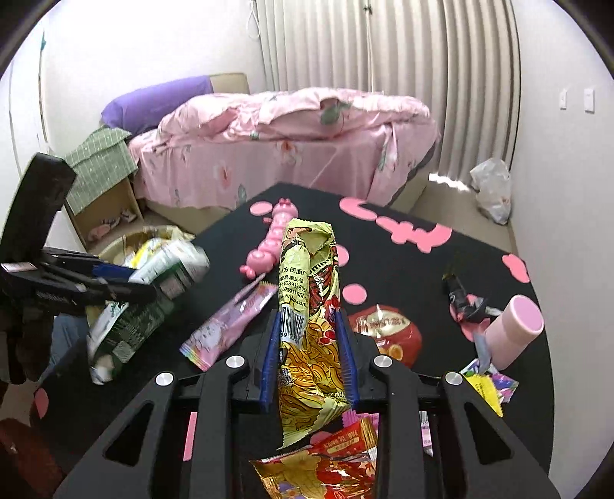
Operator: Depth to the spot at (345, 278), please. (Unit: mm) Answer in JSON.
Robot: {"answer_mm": 272}
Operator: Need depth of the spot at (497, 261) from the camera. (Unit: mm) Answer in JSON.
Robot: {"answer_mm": 305}
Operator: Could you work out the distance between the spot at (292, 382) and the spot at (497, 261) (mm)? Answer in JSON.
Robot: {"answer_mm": 392}
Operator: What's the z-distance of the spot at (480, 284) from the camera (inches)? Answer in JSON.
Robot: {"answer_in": 10.5}
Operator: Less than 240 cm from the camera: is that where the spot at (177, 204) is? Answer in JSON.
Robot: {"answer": true}
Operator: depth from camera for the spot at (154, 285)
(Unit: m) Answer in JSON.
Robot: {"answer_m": 0.170}
